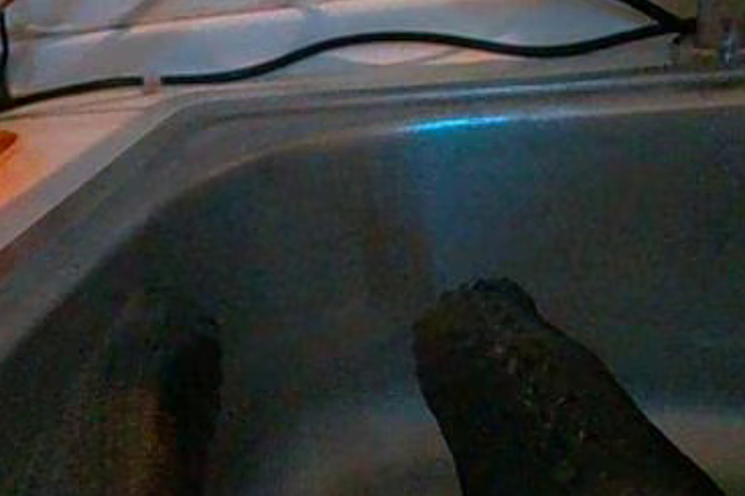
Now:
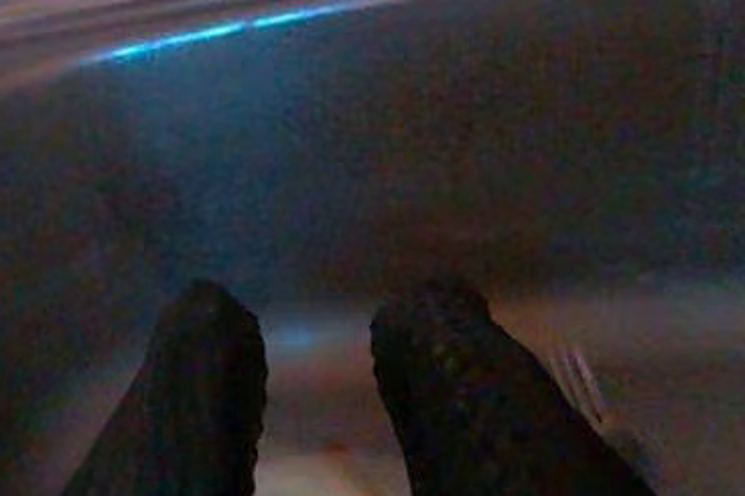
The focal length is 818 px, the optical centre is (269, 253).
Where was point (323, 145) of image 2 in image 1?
[576, 237]
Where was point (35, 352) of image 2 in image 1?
[280, 390]
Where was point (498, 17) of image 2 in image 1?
out of view
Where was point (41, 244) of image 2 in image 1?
[302, 293]
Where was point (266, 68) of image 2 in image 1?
[533, 160]
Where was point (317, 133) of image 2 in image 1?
[572, 225]
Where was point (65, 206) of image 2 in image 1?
[328, 262]
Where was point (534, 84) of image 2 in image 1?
out of view
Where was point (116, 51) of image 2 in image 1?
[396, 130]
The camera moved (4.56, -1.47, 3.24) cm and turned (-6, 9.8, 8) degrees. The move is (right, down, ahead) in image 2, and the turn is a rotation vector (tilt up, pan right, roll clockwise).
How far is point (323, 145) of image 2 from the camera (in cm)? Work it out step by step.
Same point in image 1: (576, 237)
Lens distortion: small
Corrected for the turn = (576, 237) rotated by (6, -9.8, -8) degrees = (416, 122)
Disparity in x = 416 - 323 = 93 px
Pixels from centre = 416 - 269 = 147 px
Depth = (focal length * move right - pixels from centre * move ahead) / disparity = (818 * 4.56 - 147 * 3.24) / 93 = (3730.08 - 476.28) / 93 = 3253.8 / 93 = 35.0 cm
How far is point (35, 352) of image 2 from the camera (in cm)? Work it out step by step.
Same point in image 1: (280, 390)
Lens distortion: small
Corrected for the turn = (280, 390) rotated by (6, -9.8, -8) degrees = (153, 311)
Disparity in x = 153 - 35 = 118 px
Pixels from centre = 153 - 269 = -116 px
Depth = (focal length * move right - pixels from centre * move ahead) / disparity = (818 * 4.56 - (-116) * 3.24) / 118 = (3730.08 - (-375.84)) / 118 = 4105.92 / 118 = 34.8 cm
